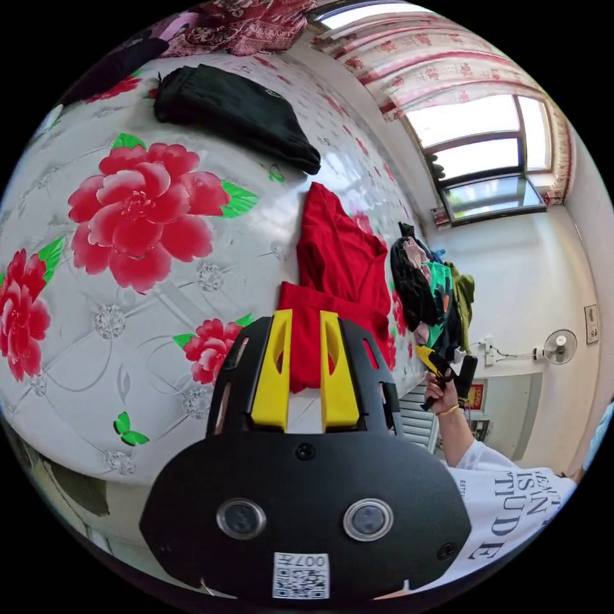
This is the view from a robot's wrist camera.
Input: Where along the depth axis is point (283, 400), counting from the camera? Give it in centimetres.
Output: Point (283, 400) appears at a camera distance of 6.7 cm.
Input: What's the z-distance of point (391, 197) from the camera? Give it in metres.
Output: The z-distance from the camera to point (391, 197) is 0.934 m.
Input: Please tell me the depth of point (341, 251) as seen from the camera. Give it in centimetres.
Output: The camera sees point (341, 251) at a depth of 35.1 cm.
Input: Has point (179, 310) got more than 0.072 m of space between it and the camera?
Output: yes
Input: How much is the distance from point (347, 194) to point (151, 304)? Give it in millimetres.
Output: The direct distance between point (347, 194) and point (151, 304) works out to 555 mm.
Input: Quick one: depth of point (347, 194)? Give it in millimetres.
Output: In camera coordinates, point (347, 194) has a depth of 472 mm.
